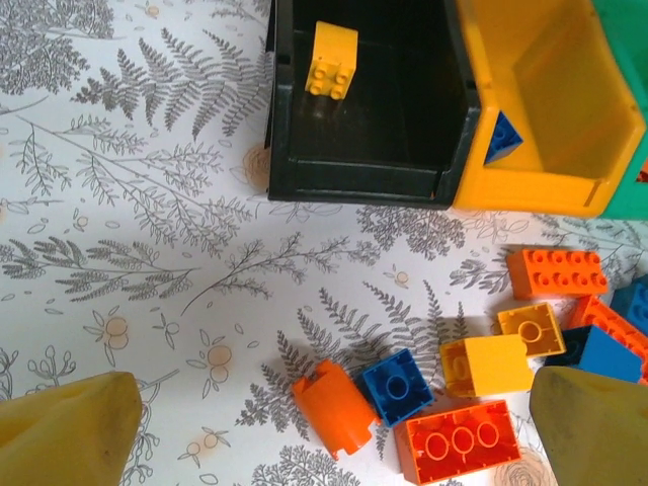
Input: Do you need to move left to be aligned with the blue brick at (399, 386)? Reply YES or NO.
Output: NO
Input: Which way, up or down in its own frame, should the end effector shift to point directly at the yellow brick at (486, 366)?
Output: Down
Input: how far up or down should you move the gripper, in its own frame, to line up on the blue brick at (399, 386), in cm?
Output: Down: 9.7 centimeters
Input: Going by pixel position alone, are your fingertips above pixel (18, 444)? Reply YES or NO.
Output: YES
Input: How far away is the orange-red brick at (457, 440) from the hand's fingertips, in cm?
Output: 16.3 centimeters
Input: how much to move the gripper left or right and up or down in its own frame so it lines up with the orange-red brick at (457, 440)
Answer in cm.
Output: Right: 7.1 centimeters, then down: 12.3 centimeters
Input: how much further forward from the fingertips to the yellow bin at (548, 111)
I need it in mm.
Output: 272 millimeters
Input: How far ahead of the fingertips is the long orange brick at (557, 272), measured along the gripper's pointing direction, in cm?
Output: 16.7 centimeters
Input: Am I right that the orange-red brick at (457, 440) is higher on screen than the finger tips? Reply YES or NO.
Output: NO
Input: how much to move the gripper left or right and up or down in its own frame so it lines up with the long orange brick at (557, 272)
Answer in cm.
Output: Right: 15.7 centimeters, then down: 6.5 centimeters
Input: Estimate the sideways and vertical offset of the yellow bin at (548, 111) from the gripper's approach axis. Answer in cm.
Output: Right: 18.1 centimeters, then up: 2.9 centimeters
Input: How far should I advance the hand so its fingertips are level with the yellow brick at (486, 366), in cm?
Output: 10.0 centimeters
